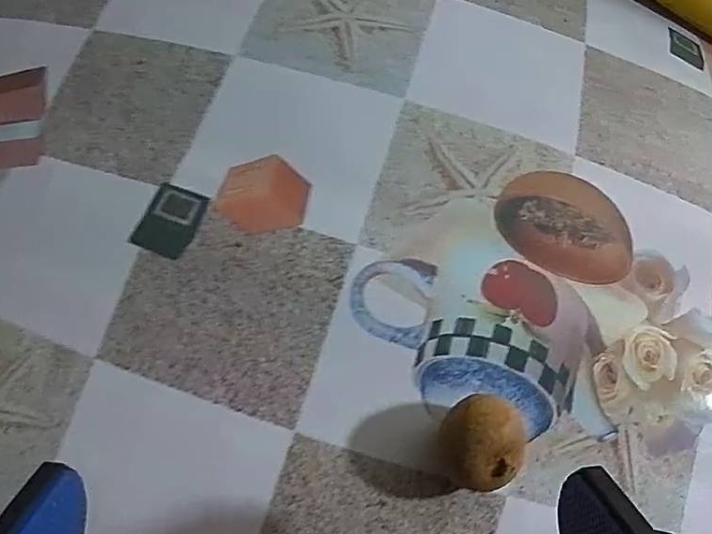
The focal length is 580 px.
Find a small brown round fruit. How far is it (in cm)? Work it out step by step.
Pixel: (483, 443)
Endpoints: (447, 460), (524, 424)
Size in pixels = √((524 - 447)² + (460 - 424)²) = 85 px
Physical size ≈ 2.2 cm
Depth = focal length × physical size / size in pixels = 580 × 2.2 / 85 = 15.0 cm
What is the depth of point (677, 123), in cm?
19.7
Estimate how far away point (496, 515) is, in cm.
15.5
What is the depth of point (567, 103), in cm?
19.8
